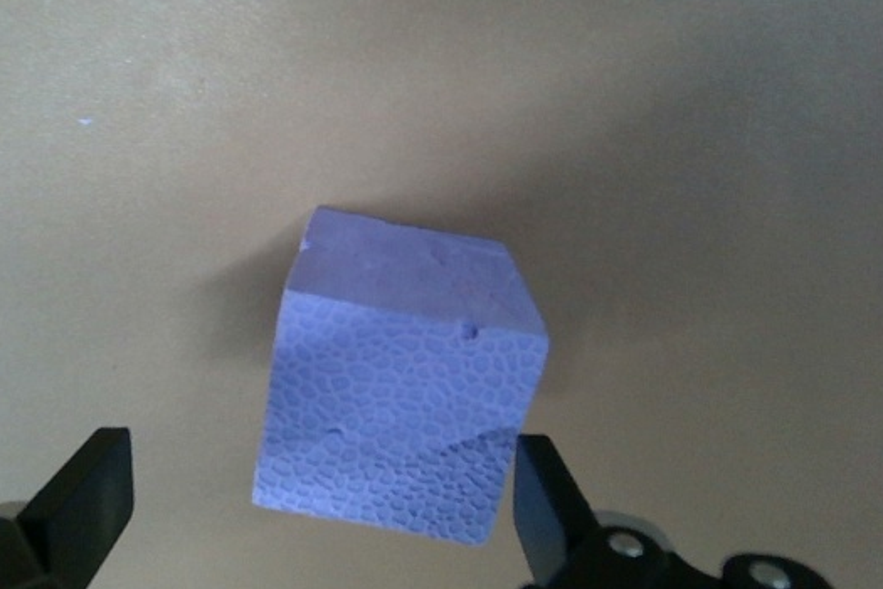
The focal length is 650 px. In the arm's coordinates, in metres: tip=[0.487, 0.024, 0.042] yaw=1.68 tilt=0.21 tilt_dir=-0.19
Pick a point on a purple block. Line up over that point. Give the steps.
Purple block: pixel (402, 372)
Going straight down, the gripper lands at: (324, 467)
Offset right in the image ≈ 0.020 m
Offset up in the image ≈ 0.035 m
Image right, in the arm's axes = (cos(yaw), sin(yaw)) = (cos(1.68), sin(1.68)) = (-0.109, 0.994)
Image up, in the arm's axes = (-sin(yaw), cos(yaw)) = (-0.994, -0.109)
Move = offset right * image right + offset up * image up = 0.020 * (-0.109, 0.994) + 0.035 * (-0.994, -0.109) = (-0.037, 0.016) m
Target = tip + move = (0.487, 0.024) + (-0.037, 0.016) = (0.450, 0.040) m
Length of the move = sqrt((-0.037)^2 + 0.016^2) = 0.040 m
Already lined up (within 0.02 m)? 0.040 >= 0.02, so no
